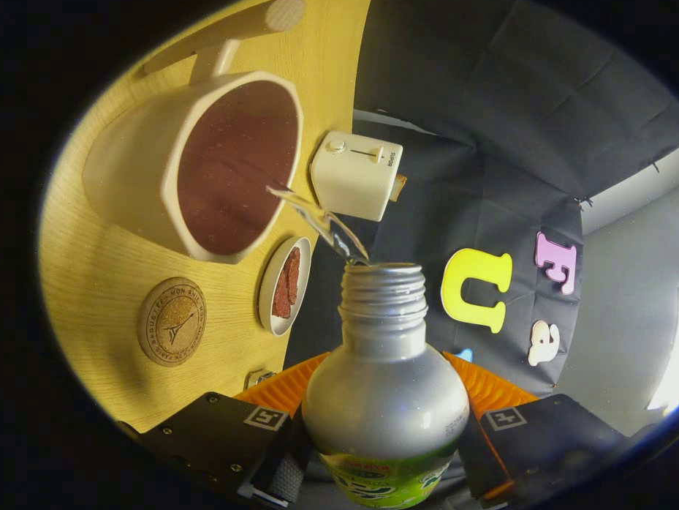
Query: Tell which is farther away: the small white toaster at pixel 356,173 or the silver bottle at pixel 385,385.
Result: the small white toaster
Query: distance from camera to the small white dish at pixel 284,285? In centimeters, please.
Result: roughly 41.4 centimeters
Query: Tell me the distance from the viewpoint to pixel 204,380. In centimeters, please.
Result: roughly 20.9 centimeters
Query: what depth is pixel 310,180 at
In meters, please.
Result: roughly 0.481 meters
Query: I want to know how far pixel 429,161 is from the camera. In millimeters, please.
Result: roughly 832 millimeters
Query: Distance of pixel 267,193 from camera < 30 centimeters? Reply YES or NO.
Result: YES
